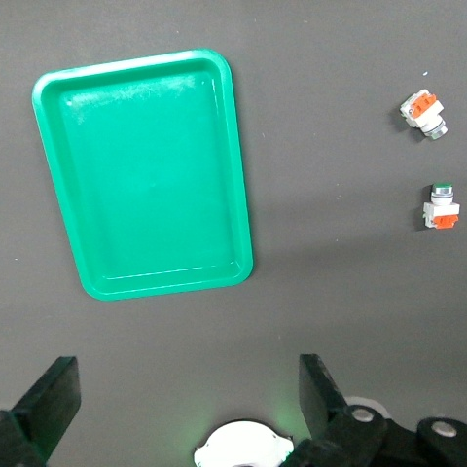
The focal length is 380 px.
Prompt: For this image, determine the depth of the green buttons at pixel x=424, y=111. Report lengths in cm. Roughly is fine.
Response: 49 centimeters

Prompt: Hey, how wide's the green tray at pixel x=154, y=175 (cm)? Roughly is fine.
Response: 27 centimeters

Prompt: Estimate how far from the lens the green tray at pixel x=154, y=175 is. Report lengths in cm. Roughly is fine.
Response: 55 centimeters

